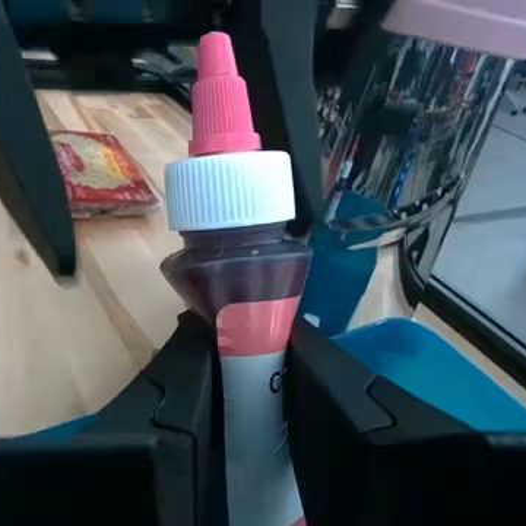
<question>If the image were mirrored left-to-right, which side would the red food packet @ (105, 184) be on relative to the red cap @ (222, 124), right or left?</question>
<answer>right</answer>
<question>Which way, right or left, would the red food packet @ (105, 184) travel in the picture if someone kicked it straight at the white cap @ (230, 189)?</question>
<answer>right</answer>
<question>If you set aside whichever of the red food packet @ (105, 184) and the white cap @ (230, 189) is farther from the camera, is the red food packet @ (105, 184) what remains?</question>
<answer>no</answer>
